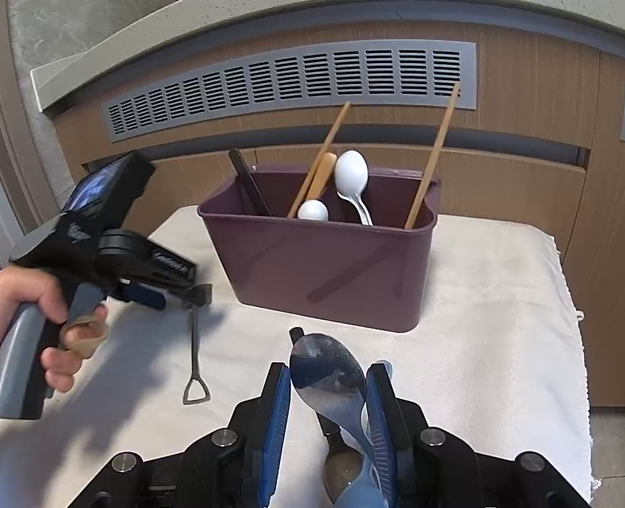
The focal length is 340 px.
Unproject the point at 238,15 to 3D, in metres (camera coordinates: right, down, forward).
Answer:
(-0.091, -0.287, 0.323)

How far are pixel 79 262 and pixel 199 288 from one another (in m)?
0.136

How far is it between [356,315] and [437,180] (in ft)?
0.426

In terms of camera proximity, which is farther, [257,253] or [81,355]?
[257,253]

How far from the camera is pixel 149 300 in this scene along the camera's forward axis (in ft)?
1.003

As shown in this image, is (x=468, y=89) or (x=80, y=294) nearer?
(x=80, y=294)

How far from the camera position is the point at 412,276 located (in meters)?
0.231

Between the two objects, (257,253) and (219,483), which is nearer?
(219,483)

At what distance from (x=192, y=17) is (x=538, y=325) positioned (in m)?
0.514

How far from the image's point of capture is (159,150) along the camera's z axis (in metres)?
0.515

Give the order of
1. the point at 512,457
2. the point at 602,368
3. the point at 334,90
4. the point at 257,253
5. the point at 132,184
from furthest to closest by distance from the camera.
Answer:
the point at 602,368
the point at 334,90
the point at 257,253
the point at 132,184
the point at 512,457

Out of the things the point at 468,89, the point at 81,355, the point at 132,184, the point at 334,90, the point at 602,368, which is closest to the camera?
the point at 81,355

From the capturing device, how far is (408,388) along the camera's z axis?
22.3 centimetres

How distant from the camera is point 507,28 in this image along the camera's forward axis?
0.257 meters

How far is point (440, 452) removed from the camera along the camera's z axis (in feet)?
0.213

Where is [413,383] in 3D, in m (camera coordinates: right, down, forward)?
(0.074, 0.094, 0.226)

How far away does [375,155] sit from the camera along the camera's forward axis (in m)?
0.404

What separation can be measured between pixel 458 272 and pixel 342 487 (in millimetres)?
231

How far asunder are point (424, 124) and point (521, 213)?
0.167 meters

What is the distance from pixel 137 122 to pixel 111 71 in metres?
0.109

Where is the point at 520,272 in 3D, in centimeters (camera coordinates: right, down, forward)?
(20.7, 1.5, 29.2)

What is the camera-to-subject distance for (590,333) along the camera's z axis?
41.5cm

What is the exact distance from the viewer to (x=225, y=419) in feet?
0.727
